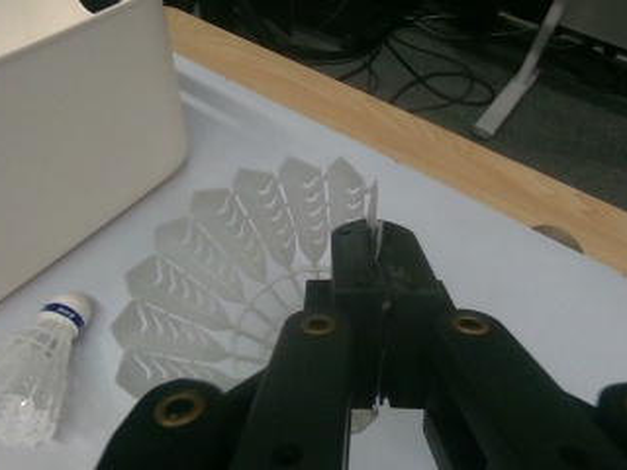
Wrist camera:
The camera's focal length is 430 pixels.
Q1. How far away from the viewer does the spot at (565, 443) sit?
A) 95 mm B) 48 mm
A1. B)

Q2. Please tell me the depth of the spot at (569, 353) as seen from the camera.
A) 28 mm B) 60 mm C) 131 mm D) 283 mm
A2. D)

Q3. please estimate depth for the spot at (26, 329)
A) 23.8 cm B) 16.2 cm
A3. A)

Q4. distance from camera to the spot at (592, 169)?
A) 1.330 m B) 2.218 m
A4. A)

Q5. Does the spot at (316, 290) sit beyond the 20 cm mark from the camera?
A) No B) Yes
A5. A)

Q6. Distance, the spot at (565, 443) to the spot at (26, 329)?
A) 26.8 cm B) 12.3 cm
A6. A)

